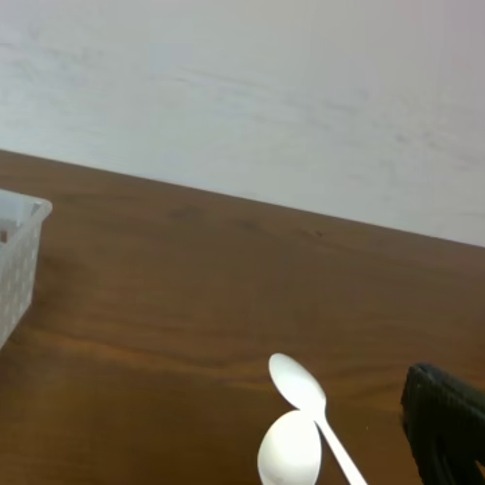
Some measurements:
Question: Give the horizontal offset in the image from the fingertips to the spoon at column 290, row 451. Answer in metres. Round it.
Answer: 0.06 metres to the right

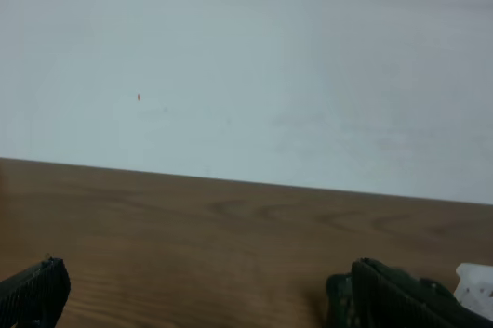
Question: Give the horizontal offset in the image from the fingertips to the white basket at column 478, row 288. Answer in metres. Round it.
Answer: 0.31 metres to the right

